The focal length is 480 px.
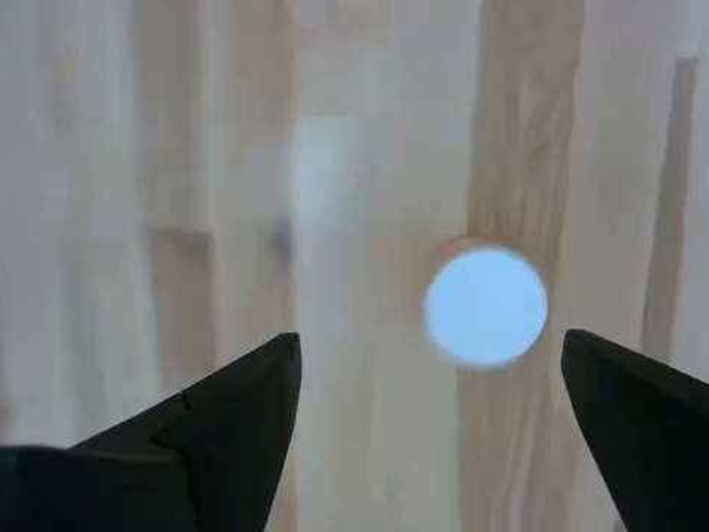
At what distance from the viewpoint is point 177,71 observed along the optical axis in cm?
24.4

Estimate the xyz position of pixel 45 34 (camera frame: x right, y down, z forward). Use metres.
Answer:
(-0.155, -0.116, 0.251)

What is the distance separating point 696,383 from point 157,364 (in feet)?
0.862

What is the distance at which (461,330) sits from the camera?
0.172 meters

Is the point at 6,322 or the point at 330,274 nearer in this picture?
the point at 330,274

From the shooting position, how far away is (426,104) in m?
0.228

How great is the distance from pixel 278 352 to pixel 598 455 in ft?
0.212

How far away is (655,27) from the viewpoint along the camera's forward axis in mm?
206

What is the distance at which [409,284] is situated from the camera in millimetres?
243

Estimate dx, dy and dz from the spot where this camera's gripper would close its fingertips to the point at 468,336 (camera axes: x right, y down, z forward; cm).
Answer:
(2.4, 0.5, 6.4)

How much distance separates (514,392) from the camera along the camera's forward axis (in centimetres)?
24.5

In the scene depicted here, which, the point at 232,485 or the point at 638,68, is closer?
the point at 232,485

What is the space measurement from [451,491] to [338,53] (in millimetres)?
237

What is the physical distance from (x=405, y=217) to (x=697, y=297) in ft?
0.490

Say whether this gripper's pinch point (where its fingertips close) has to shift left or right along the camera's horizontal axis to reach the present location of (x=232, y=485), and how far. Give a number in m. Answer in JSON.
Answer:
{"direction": "left", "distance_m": 0.036}

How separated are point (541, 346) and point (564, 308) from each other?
0.91 inches

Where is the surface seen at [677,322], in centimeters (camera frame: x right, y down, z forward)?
(16.1, 2.8, 22.6)

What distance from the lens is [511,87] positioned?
8.66 inches

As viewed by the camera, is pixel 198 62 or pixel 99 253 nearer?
pixel 198 62

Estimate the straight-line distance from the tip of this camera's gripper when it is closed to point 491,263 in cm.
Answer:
6.9

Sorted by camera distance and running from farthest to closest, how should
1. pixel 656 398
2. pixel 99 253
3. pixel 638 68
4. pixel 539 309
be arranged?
pixel 99 253
pixel 638 68
pixel 539 309
pixel 656 398

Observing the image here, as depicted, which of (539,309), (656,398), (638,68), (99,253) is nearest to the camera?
(656,398)

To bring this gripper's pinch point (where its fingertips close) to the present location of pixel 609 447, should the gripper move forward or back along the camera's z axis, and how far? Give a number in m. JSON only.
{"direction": "back", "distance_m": 0.025}

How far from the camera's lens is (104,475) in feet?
0.154

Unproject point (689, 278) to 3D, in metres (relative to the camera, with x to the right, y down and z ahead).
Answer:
(0.164, 0.006, 0.221)

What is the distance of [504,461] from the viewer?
25.2cm

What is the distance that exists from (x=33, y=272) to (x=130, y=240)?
0.205 feet
